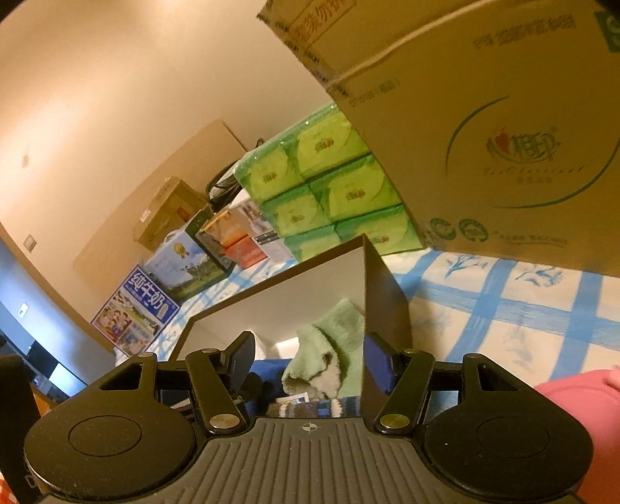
Query: How much distance separates the camera from the spot at (94, 291), in feet? No need to be exact.
Result: 5
Query: distance from camera to the spot at (143, 230), in feet? No need to be exact.
Result: 4
Query: Work out how far the spot at (418, 176) is from the camera's viewpoint. (Unit: feet) No need to be exact.
Result: 1
Query: Estimate the camera's range to the spot at (241, 88). (Unit: feet) No need to be exact.
Result: 4
Query: So how far away from us is the spot at (304, 339) in this picture, in feet? No need to be exact.
Result: 1
Query: Which is farther from the spot the photo was taken from, the spot at (497, 374) or the spot at (134, 154)?
Result: spot at (134, 154)
Query: How much distance lies between the spot at (304, 339) and the spot at (94, 291), point to point, in feet? No need to be exact.
Result: 5
